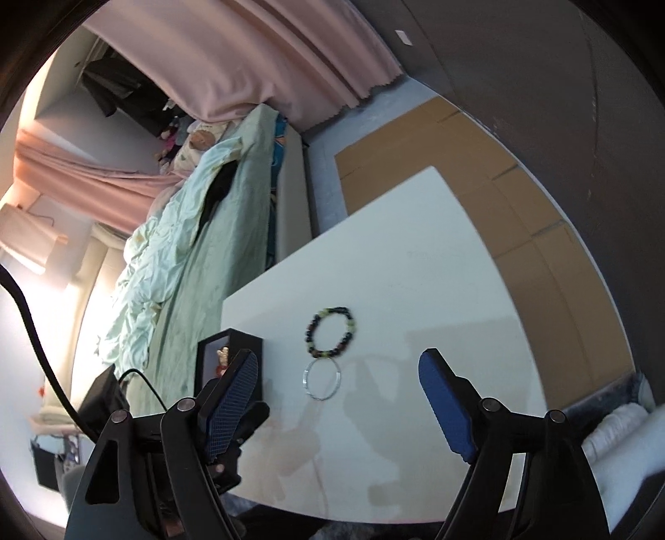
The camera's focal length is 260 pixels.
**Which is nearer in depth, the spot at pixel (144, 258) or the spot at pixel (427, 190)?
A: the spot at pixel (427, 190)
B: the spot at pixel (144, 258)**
A

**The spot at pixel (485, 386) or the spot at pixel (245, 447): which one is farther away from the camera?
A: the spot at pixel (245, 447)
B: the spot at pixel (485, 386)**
A

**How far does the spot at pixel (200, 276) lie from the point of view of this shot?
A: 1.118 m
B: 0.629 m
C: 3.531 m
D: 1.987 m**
B

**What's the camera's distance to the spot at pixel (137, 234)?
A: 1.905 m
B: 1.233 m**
B

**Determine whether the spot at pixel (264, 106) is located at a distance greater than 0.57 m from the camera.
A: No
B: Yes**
B

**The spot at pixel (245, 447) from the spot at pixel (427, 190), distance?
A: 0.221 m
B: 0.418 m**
B

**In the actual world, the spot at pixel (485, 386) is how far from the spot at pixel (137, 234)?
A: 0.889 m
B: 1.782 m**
B

